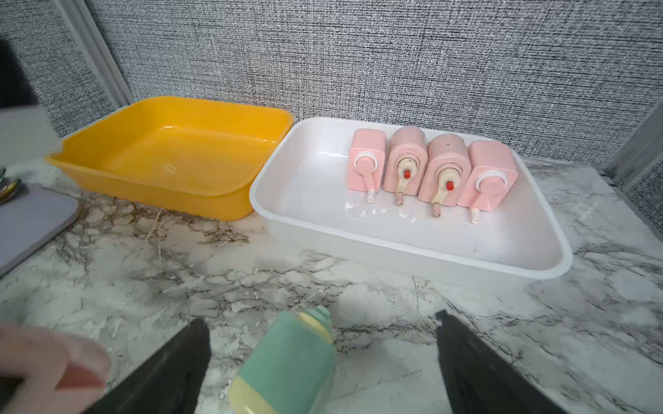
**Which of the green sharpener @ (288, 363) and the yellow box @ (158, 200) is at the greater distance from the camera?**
The yellow box

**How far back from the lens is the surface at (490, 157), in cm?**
33.4 cm

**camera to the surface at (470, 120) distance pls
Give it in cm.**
50.4 cm

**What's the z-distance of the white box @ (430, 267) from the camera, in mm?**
266 mm

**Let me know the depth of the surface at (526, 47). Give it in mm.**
415 mm

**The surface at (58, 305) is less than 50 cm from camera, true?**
Yes

